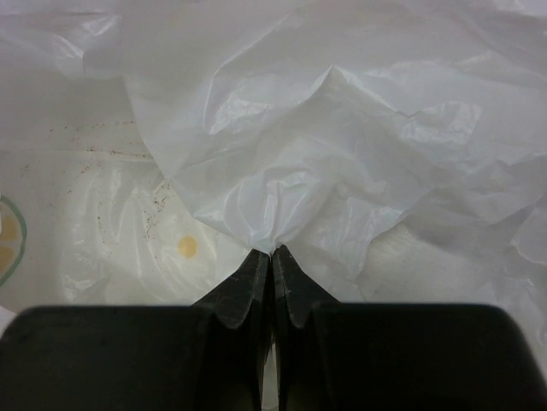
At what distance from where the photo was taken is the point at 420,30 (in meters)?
0.179

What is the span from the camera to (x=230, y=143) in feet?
0.553

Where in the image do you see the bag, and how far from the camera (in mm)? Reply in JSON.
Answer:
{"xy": [341, 128], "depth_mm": 174}

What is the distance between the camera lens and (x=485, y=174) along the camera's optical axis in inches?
6.18

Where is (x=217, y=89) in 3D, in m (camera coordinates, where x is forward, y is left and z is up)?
(0.178, 0.028, 0.061)

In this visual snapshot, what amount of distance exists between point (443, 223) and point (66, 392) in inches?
6.73

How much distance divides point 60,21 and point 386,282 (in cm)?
25.3

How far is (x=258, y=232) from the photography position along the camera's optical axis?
15.0 centimetres

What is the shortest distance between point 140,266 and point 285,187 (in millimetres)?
103

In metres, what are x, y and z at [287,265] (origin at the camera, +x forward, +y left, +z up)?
(0.113, -0.006, -0.020)

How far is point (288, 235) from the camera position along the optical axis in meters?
0.149

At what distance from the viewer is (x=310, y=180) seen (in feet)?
0.517

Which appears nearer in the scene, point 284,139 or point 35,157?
point 284,139

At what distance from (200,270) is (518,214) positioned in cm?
16.3

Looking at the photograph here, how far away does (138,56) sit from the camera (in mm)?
197

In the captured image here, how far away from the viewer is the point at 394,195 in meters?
0.166
